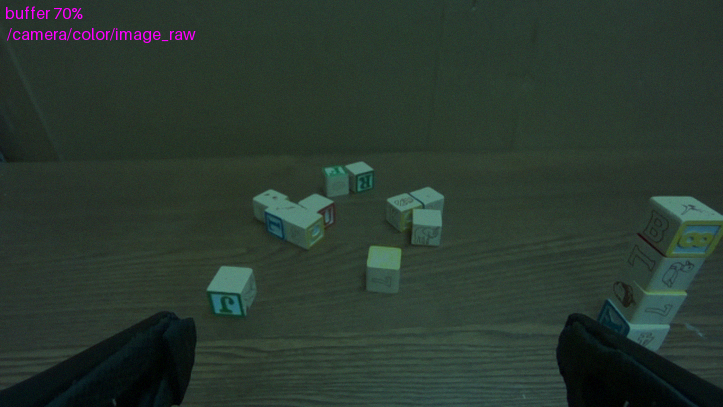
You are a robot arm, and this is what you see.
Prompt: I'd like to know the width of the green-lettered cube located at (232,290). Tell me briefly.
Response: The green-lettered cube located at (232,290) measures 1.6 in across.

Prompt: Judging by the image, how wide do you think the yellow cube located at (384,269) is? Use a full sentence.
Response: The real width of the yellow cube located at (384,269) is roughly 1.2 in.

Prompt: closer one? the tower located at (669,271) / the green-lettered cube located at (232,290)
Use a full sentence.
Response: Between the tower located at (669,271) and the green-lettered cube located at (232,290), the one closer to the camera is the tower.

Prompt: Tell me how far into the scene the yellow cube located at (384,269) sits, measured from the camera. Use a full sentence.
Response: Relative to the camera, the yellow cube located at (384,269) sits at a depth of 12.8 in.

